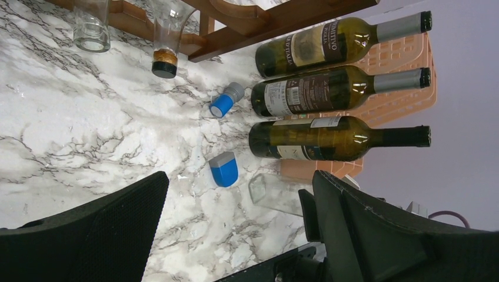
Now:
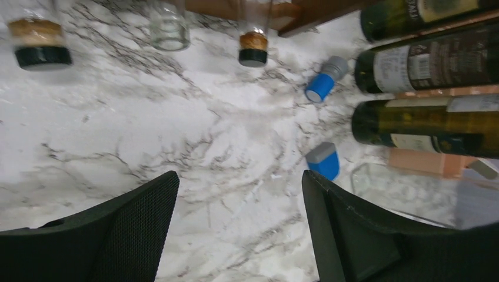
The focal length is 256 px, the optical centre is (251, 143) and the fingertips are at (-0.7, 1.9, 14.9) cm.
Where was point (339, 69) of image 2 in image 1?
[237, 92]
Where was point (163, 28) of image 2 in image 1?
[85, 31]
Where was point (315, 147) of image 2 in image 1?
[217, 155]
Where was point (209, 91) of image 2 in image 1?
[123, 94]
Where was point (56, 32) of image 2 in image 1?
out of view
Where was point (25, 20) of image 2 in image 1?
out of view
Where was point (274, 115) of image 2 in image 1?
[182, 123]
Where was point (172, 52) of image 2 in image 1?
[91, 55]
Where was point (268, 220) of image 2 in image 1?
[173, 217]
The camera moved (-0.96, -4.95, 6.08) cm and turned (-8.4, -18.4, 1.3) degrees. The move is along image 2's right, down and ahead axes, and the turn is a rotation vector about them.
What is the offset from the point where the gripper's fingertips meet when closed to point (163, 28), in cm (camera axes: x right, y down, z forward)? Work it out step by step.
Match in image 1: (85, 31)
Lens distortion: small
Without the rotation = (85, 31) rotated by (8.4, 18.4, -1.3) degrees = (175, 6)
Parallax in y = 6 − 28 = -22 px
Pixels from centre = 6 − 143 = -137 px
Depth = (focal length × move down − pixels from centre × move ahead) ÷ parallax = (256 × (-4.95) − (-137) × 6.08) ÷ (-22) = (-1267.2 − (-832.96)) ÷ (-22) = -434.24 ÷ (-22) = 19.7 cm
Right of the camera ≈ -6.9 cm
Down from the camera ≈ -9.0 cm
Offset = (right, down, depth) − fingertips = (-6.9, -9.0, 19.7) − (-0.7, 1.9, 14.9) = (-6.2, -10.9, 4.8) cm
Between the fingers? no
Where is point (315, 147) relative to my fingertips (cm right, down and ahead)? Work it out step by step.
Match in image 1: (217, 155)
Lens distortion: small
Without the rotation = (217, 155) rotated by (8.4, 18.4, -1.3) degrees = (300, 117)
Parallax in y = 117 − 147 = -30 px
Pixels from centre = 117 − 143 = -26 px
Depth = (focal length × move down − pixels from centre × move ahead) ÷ parallax = (256 × (-4.95) − (-26) × 6.08) ÷ (-30) = (-1267.2 − (-158.08)) ÷ (-30) = -1109.12 ÷ (-30) = 37.0 cm
Right of the camera = (x − centre x) × depth ÷ focal length = (315 − 251) × 37.0 ÷ 256 = 9.2 cm
Down from the camera = (y − centre y) × depth ÷ focal length = (147 − 143) × 37.0 ÷ 256 = 0.6 cm
Offset = (right, down, depth) − fingertips = (9.2, 0.6, 37.0) − (-0.7, 1.9, 14.9) = (9.9, -1.3, 22.1) cm
Between the fingers? no
